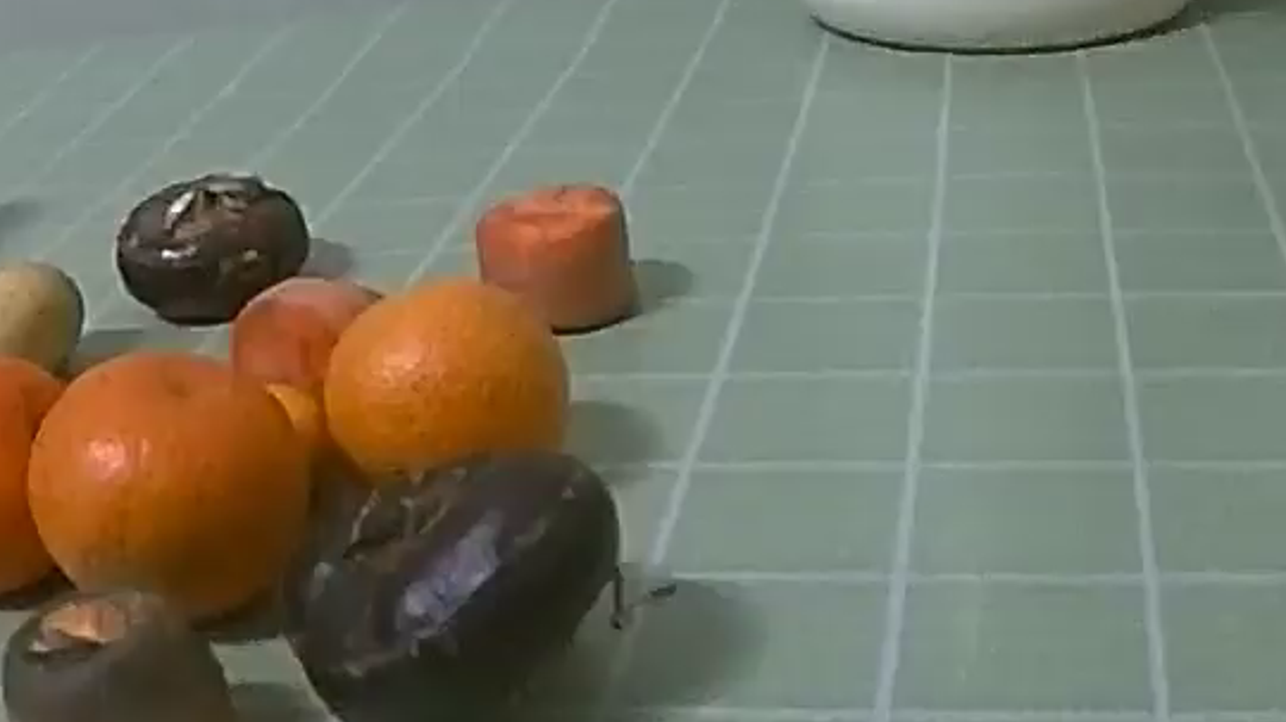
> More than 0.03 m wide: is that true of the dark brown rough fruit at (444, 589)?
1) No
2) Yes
2
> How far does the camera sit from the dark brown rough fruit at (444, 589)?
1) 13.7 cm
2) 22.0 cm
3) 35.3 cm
2
